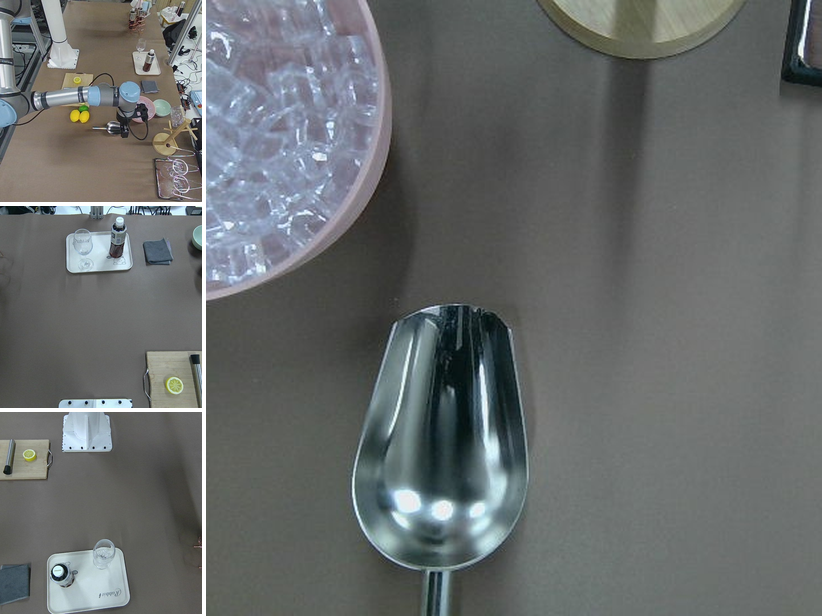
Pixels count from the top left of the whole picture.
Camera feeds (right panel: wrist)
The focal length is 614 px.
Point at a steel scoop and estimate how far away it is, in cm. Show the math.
Pixel: (437, 445)
Edge pixels: (355, 459), (527, 459)
Size in the image = 527 - 355 = 172 px
Actual size ~ 9.7 cm
Depth = focal length * actual size / size in the image = 614 * 9.7 / 172 = 34.6 cm
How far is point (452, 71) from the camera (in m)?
0.384
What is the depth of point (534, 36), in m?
0.386
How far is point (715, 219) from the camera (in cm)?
38.9
